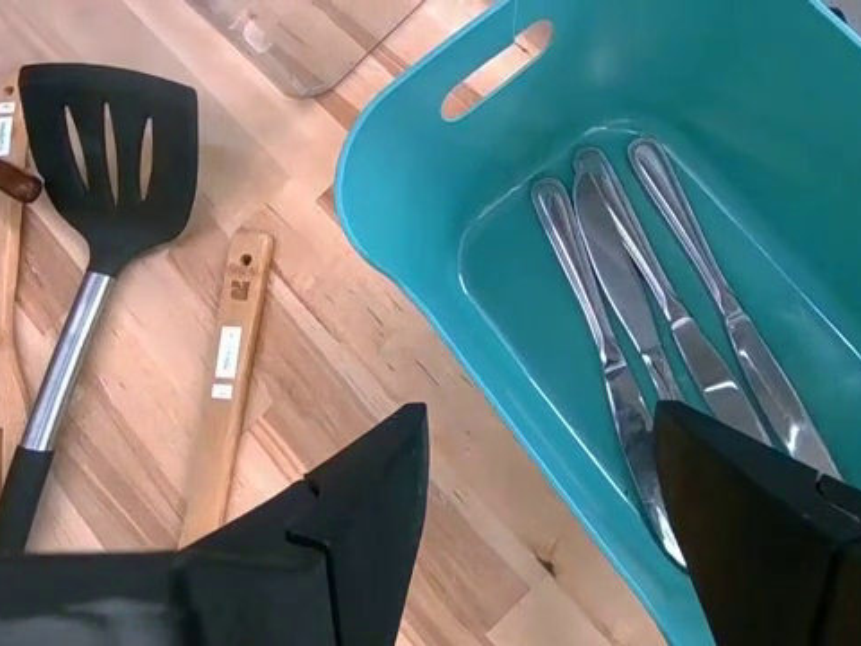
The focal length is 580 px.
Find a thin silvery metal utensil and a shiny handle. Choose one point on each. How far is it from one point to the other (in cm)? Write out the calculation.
Thin silvery metal utensil: at (549, 194), depth ≈ 32.6 cm
Shiny handle: at (51, 402), depth ≈ 33.2 cm
Difference in the image plane ≈ 31.2 cm
Depth difference = 33.2 - 32.6 = 0.6 cm
Distance = √(difference in the image plane² + depth difference²) = √(31.2² + 0.6²) = 31.2 cm
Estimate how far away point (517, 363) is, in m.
0.313
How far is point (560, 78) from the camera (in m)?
0.280
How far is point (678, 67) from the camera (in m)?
0.281
